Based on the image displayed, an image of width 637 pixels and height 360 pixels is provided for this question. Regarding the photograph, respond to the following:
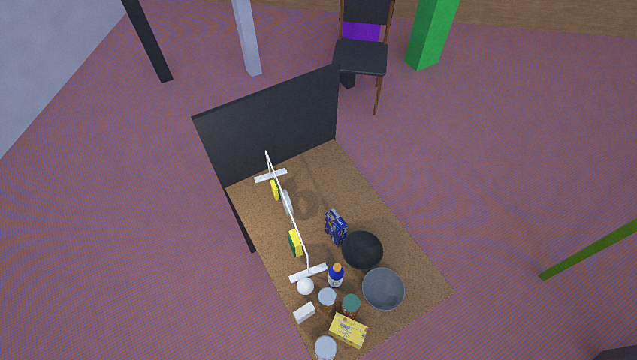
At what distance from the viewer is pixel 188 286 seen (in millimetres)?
2143

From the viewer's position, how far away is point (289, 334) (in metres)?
1.988

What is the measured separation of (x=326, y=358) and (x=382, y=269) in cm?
39.2

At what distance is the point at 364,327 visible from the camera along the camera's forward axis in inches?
46.02

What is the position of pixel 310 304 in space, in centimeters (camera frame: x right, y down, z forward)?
(-2.9, 45.8, 121.9)

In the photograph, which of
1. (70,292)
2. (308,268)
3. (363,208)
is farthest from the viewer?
(70,292)

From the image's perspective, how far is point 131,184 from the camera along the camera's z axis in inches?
101.34

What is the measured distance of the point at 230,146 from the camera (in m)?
1.393

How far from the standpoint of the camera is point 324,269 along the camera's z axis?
1353 mm

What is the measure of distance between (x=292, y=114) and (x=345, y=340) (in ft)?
3.018

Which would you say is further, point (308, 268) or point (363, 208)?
point (363, 208)

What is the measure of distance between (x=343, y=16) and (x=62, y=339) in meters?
2.927

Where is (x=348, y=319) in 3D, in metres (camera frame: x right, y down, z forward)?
(0.105, 0.495, 1.184)

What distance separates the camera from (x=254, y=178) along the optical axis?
1599mm

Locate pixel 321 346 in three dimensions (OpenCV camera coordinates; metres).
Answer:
(0.009, 0.555, 1.107)

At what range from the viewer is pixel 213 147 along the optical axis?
1.345 metres

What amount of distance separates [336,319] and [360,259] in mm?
279

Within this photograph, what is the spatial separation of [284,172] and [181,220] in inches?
46.66

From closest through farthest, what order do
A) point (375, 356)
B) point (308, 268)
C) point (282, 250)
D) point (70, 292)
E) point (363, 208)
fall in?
point (308, 268), point (282, 250), point (363, 208), point (375, 356), point (70, 292)

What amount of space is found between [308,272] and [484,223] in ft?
5.347

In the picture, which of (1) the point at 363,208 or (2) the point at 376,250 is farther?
(1) the point at 363,208

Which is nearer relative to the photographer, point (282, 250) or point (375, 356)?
point (282, 250)

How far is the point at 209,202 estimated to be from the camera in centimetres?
248.8
